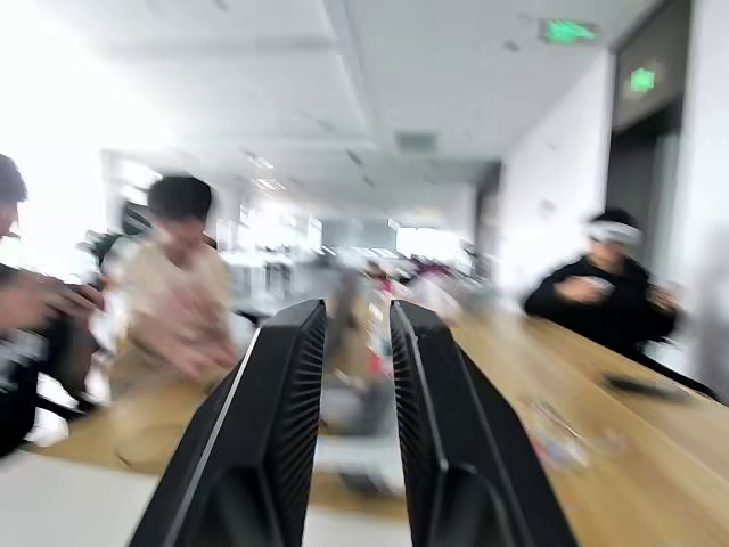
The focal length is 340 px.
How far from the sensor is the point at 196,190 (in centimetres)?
94.1

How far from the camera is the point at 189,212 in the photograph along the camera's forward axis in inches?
36.49

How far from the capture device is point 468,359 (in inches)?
2.62

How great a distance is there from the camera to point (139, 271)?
0.92m

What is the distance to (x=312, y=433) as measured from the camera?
7.3cm

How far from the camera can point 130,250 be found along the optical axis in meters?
0.95

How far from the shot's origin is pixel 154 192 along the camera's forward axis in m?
0.91

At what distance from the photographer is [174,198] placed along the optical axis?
2.985 ft

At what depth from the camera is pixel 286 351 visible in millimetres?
66
